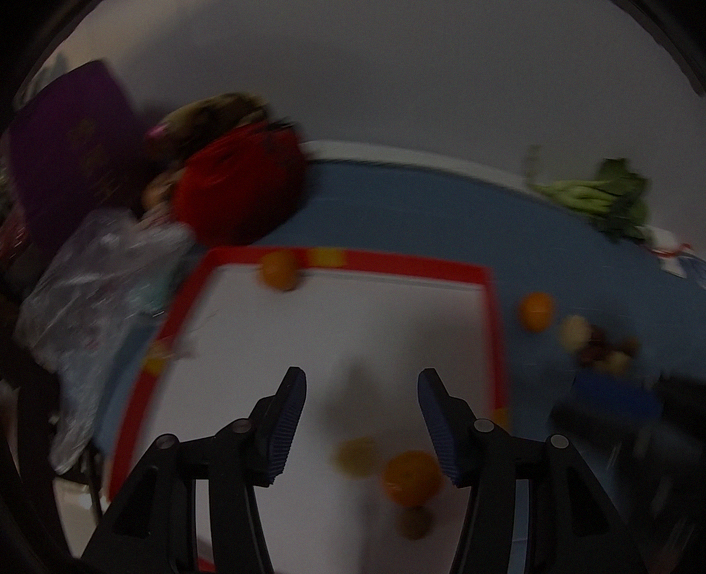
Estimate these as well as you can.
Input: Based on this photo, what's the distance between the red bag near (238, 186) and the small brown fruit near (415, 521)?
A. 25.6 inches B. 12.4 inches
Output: B
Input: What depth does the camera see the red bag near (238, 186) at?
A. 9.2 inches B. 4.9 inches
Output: A
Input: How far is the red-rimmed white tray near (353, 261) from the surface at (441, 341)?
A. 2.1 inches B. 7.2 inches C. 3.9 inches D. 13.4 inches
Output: C
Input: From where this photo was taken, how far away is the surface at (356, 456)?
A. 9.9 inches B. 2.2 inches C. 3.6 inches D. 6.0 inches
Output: D
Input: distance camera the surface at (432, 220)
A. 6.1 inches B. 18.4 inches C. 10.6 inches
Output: C
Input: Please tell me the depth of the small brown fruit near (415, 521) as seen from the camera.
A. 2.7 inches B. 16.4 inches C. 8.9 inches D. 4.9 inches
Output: D
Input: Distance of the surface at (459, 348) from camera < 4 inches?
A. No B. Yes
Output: A
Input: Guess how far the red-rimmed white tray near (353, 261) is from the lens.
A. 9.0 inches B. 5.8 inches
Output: A
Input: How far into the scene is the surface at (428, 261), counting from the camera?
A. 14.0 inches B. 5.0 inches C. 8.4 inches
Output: C
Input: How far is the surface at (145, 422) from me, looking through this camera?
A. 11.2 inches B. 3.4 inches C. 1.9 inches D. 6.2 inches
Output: D
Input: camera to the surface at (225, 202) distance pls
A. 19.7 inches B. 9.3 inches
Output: B
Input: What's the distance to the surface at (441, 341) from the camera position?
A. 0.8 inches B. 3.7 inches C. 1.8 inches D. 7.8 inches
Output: D
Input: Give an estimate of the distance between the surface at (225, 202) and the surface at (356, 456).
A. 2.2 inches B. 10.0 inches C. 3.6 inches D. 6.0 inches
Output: B
